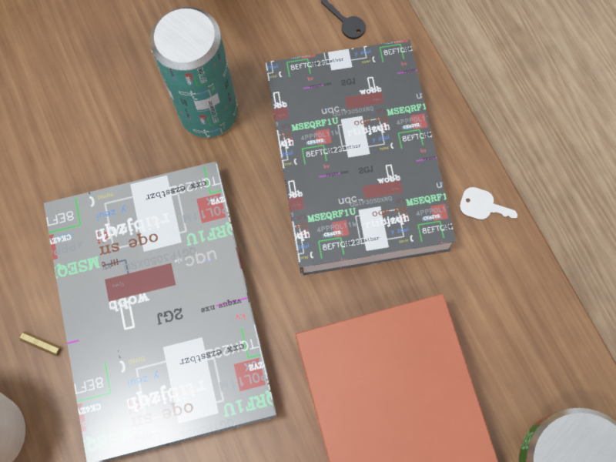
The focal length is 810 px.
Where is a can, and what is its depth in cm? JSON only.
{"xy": [195, 70], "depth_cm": 60.1}
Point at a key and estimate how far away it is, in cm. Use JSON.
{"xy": [348, 22], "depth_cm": 75.0}
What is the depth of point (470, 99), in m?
1.416
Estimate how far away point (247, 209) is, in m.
0.703
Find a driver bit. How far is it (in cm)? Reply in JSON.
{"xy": [40, 343], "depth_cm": 66.5}
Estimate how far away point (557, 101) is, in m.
1.412
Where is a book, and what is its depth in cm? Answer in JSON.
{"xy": [358, 158], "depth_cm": 68.3}
